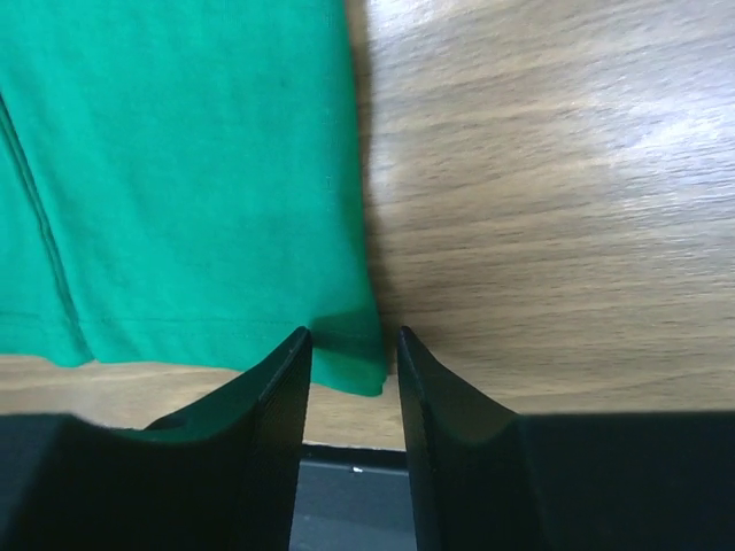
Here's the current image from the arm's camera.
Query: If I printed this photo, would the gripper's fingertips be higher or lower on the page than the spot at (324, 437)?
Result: The gripper's fingertips are higher in the photo.
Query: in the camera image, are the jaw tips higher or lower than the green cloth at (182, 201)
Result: The jaw tips are lower in the camera image.
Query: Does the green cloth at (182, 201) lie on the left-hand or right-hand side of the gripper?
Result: Looks like left.
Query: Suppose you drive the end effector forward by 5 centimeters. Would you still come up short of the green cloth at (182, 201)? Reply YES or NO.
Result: NO
